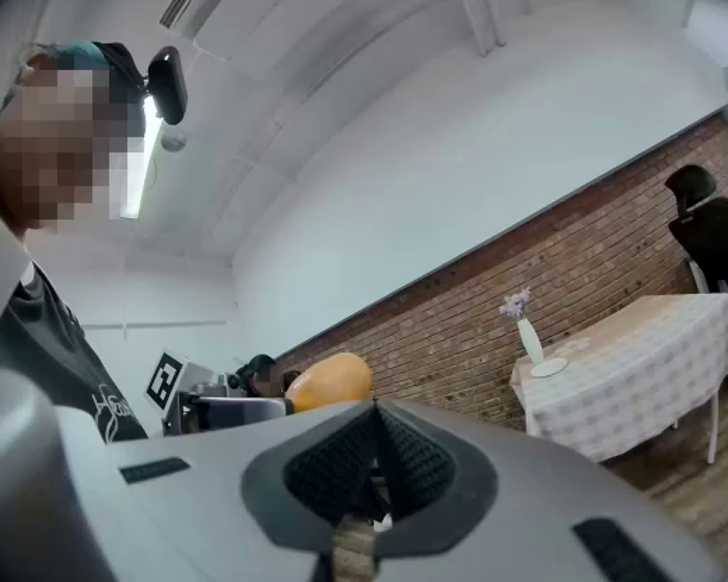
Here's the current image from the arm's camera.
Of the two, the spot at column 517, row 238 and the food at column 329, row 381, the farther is the spot at column 517, row 238.
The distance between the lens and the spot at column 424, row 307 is 1.46 meters.
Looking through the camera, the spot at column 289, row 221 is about 2.21 meters away.
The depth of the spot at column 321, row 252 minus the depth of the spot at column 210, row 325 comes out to -0.61 meters.
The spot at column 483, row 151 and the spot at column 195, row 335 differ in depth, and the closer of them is the spot at column 483, row 151.
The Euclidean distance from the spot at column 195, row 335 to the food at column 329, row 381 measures 3.06 meters.
